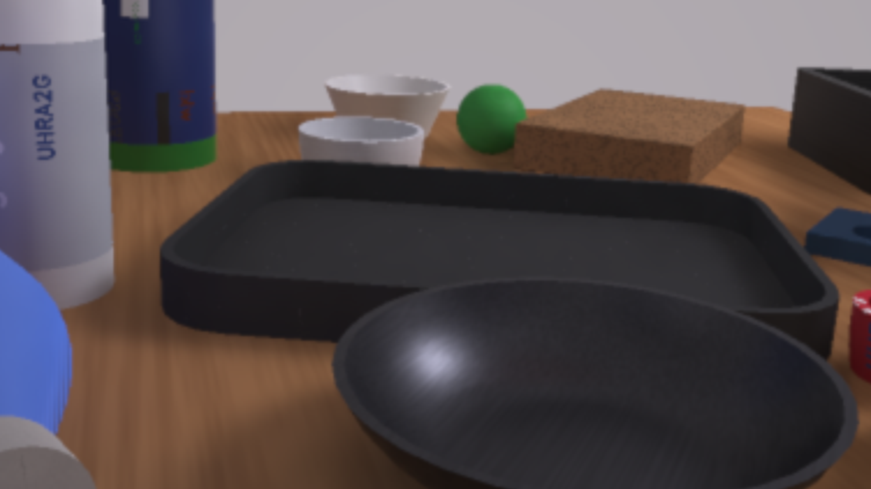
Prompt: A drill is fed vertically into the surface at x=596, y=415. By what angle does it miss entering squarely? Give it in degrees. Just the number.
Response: 0

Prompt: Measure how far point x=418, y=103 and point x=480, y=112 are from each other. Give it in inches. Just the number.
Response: 2.1

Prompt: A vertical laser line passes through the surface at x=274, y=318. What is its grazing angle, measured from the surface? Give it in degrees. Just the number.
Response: 0

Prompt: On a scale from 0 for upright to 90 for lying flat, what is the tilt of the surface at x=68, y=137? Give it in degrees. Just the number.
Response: 0

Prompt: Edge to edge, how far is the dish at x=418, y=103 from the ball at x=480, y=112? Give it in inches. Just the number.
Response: 0.9

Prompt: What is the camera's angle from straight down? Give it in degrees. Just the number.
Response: 72

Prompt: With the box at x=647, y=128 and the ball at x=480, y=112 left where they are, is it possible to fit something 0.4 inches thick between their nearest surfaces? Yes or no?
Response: no

